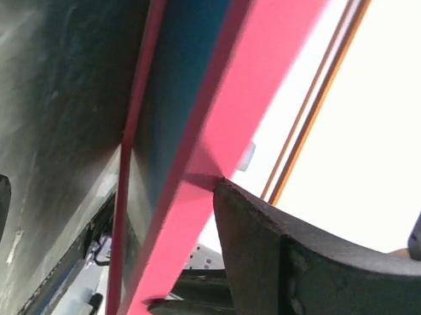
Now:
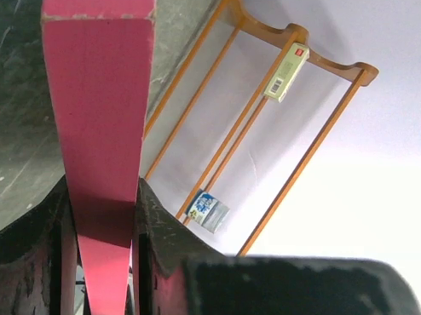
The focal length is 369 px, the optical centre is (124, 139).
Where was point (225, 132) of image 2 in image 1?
hidden
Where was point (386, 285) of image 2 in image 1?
on the gripper
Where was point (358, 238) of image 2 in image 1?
[373, 139]
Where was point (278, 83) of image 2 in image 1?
out of view
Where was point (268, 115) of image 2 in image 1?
hidden
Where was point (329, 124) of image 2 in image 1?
[350, 35]
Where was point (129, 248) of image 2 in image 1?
moved
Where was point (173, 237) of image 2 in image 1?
on the gripper
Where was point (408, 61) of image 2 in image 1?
out of view
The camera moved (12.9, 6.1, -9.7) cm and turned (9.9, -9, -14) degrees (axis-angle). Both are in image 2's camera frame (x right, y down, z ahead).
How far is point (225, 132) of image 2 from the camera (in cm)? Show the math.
Same point in image 1: hidden, so can't triangulate
Depth by eye ≈ 90.7 cm
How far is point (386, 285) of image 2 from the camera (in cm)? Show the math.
Same point in image 1: it moves with the camera, so can't triangulate
Depth by eye ≈ 3.2 cm
